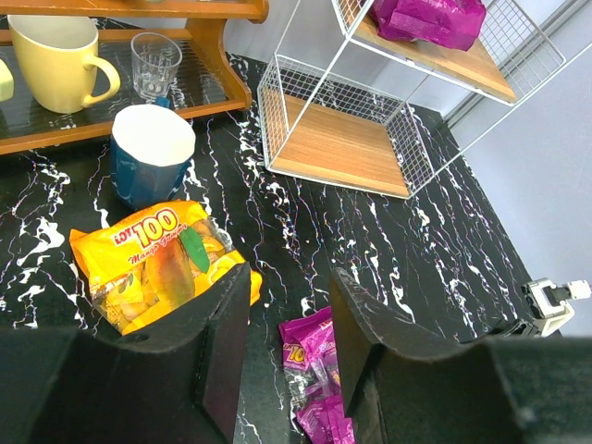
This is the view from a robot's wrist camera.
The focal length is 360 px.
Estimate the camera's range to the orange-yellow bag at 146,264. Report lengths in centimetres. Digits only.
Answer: 36.5
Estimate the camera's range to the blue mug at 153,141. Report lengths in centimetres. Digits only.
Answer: 36.7
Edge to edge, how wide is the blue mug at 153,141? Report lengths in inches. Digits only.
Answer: 3.1
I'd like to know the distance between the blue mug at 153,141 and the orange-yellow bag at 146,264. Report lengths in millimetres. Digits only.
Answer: 126
